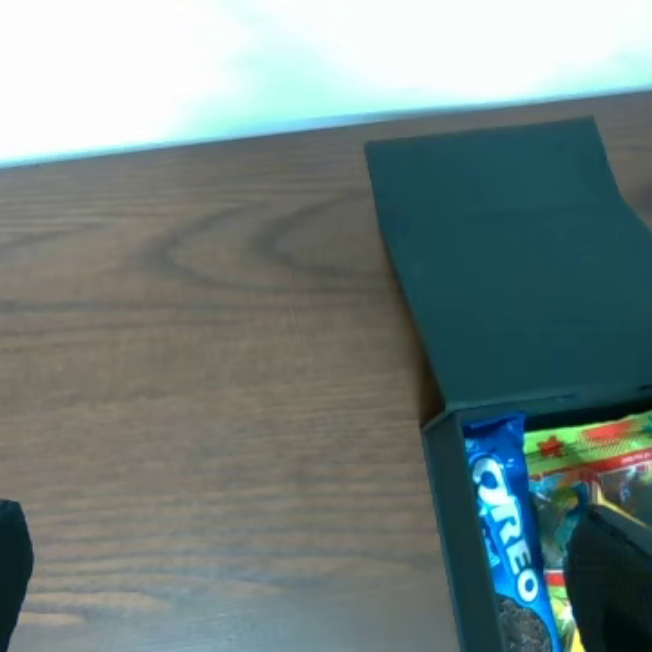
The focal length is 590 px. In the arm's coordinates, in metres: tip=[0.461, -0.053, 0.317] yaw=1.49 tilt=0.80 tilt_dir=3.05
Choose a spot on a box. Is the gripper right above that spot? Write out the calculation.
Box: at (576, 335)
Going straight down, the gripper lands at: (284, 534)
Error right in the picture ≈ 0.186 m
Error up in the picture ≈ 0.122 m
Picture right, in the arm's axes = (cos(yaw), sin(yaw)) = (cos(1.49), sin(1.49)) = (0.081, 0.997)
Picture up, in the arm's axes = (-sin(yaw), cos(yaw)) = (-0.997, 0.081)
Move = error right × picture right + error up × picture up = 0.186 × (0.081, 0.997) + 0.122 × (-0.997, 0.081) = (-0.107, 0.195) m
Goal = tip + move = (0.461, -0.053) + (-0.107, 0.195) = (0.354, 0.142) m
Distance to move = √((-0.107)² + 0.195²) = 0.222 m
Lined up (within 0.02 m)? 0.222 ≥ 0.02, so no
